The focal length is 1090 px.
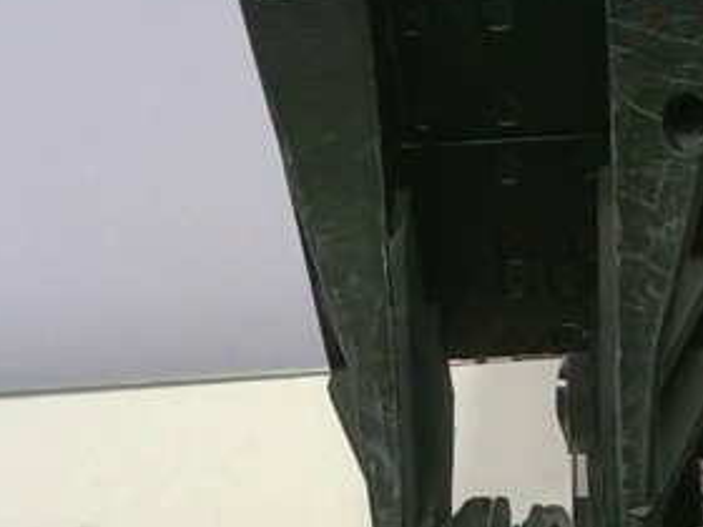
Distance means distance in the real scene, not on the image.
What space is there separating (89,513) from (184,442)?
3.53 inches

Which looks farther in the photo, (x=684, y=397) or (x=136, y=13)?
(x=136, y=13)

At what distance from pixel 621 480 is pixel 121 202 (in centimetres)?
79.9

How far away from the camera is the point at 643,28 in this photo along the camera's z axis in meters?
0.17

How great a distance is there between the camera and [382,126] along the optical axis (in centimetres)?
18.6

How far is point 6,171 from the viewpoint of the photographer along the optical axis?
936 millimetres

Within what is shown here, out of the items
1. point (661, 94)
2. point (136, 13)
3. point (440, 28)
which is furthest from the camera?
point (136, 13)

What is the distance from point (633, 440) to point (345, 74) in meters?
0.07

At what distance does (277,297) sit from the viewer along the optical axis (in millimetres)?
925

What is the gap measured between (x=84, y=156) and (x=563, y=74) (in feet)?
2.50

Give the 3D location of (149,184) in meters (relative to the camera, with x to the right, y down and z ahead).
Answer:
(-0.154, -0.059, 0.918)

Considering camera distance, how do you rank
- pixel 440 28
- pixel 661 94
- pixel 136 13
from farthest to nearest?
pixel 136 13 → pixel 440 28 → pixel 661 94

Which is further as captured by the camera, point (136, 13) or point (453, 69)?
point (136, 13)

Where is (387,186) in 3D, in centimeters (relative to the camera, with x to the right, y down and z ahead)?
(0.7, -1.2, 18.4)

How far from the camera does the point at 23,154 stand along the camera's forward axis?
36.51 inches

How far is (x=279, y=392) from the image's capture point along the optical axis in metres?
0.86

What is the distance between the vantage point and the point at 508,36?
0.636 feet

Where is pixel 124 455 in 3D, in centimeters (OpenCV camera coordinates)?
(-16.1, 14.1, 82.0)

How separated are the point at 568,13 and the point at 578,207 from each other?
36 millimetres

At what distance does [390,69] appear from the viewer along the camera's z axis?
0.19 meters

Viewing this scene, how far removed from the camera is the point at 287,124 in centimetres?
18.5

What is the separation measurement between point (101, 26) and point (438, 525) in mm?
755
